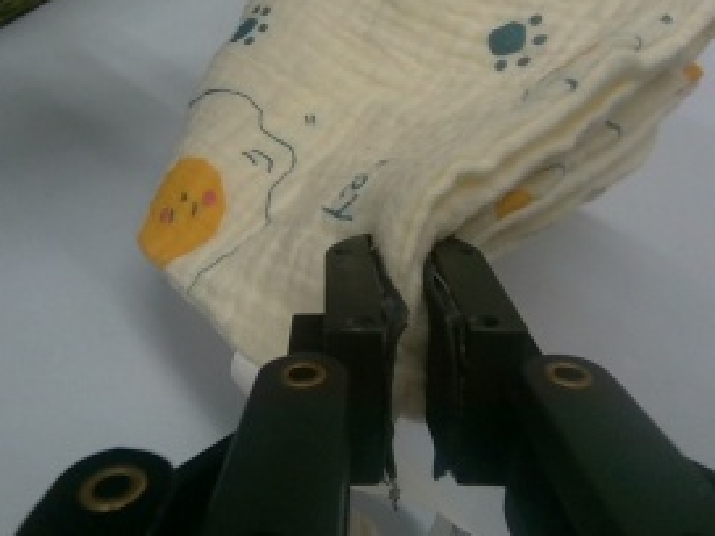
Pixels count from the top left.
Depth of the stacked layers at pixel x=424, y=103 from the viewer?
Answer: 14.5 cm
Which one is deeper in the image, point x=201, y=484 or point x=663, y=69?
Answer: point x=663, y=69
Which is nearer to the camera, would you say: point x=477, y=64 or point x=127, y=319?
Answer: point x=477, y=64
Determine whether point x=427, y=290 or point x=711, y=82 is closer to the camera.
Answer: point x=427, y=290
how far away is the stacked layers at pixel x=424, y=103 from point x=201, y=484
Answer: 11.0 cm
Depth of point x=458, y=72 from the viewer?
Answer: 14.4 cm
